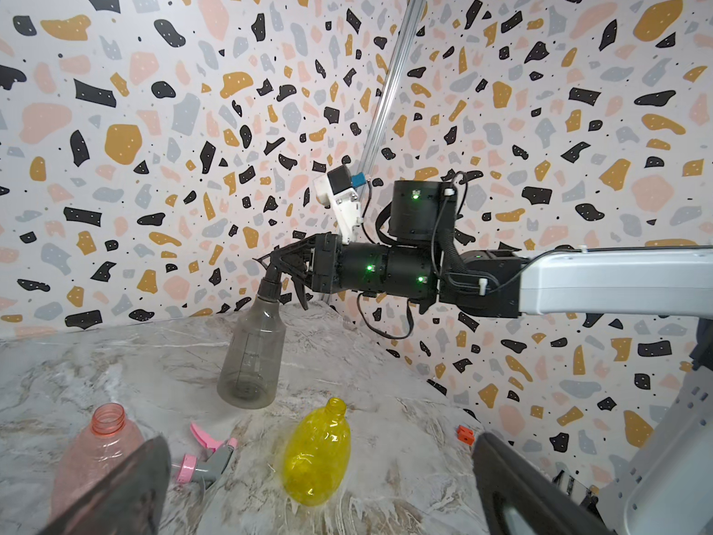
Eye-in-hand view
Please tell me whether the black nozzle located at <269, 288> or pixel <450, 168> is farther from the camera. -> pixel <450, 168>
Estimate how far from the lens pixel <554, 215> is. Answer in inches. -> 27.7
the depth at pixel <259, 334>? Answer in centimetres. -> 43.4
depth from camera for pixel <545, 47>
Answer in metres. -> 0.702
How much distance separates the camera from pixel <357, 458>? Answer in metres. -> 0.501
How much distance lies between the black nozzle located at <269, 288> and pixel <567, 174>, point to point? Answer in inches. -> 25.4
